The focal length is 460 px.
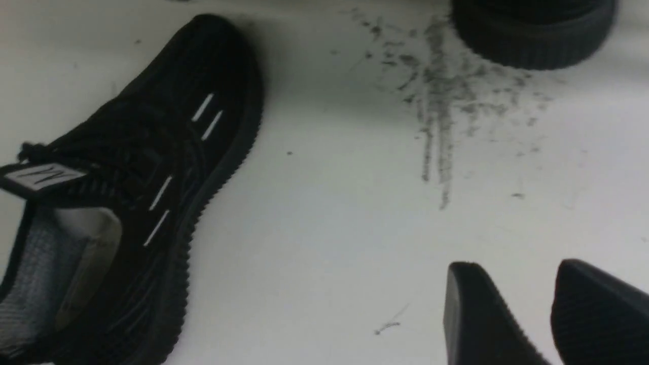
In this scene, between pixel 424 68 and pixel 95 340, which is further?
pixel 424 68

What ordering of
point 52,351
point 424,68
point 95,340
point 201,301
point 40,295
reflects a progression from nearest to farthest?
point 52,351 < point 95,340 < point 40,295 < point 201,301 < point 424,68

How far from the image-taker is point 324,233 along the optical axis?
1.071 feet

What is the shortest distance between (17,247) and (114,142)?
8.3 cm

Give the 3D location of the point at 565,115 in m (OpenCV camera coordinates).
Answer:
(0.159, -0.052, 0.319)

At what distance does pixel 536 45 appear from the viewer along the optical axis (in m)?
0.24

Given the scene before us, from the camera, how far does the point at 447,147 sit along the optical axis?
0.33 meters

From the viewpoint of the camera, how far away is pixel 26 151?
0.27 metres

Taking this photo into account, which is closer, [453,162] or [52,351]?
[52,351]

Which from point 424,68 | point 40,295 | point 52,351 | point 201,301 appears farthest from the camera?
point 424,68

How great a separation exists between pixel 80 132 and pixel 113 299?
0.10 m

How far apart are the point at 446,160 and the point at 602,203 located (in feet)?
0.33

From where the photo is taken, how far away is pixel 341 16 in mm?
387

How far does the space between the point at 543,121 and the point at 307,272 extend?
0.19 meters

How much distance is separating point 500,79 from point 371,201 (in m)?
0.13

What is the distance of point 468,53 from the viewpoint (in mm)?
350

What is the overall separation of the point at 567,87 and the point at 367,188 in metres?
0.16

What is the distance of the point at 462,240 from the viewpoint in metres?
0.30

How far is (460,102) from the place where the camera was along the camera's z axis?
338 millimetres

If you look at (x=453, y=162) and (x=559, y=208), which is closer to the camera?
(x=559, y=208)

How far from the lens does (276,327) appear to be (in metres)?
0.31

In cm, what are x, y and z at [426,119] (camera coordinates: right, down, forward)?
(6.8, -5.2, 33.9)

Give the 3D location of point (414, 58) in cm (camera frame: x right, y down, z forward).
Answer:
(6.2, -10.3, 35.8)
